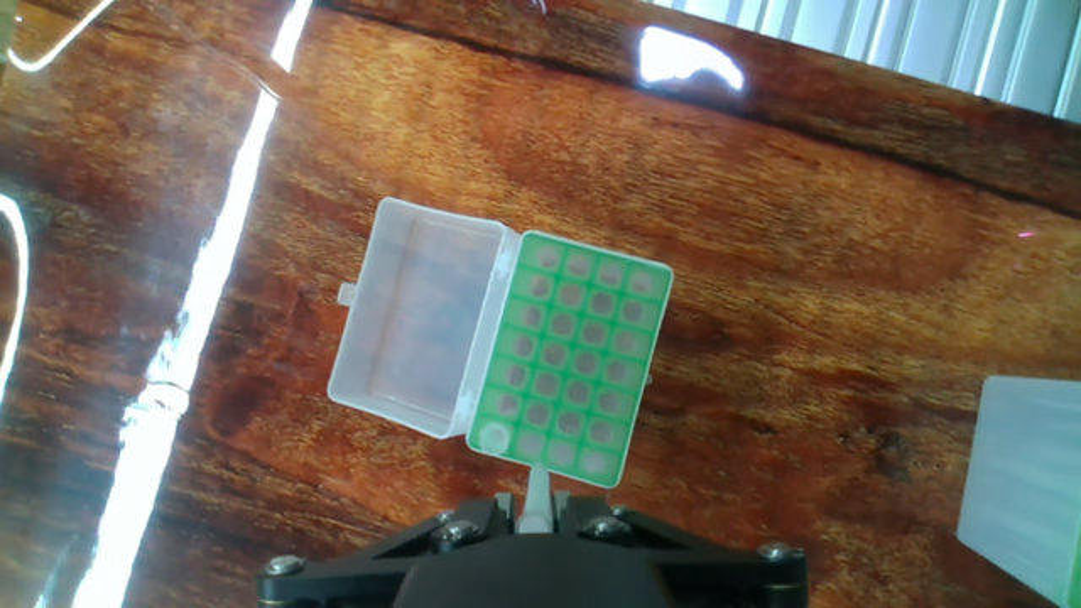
Edge to edge, the shorter green-topped box at x=504, y=321 spans 111 mm.
As far as I can tell, the shorter green-topped box at x=504, y=321 is 412 mm from the camera.
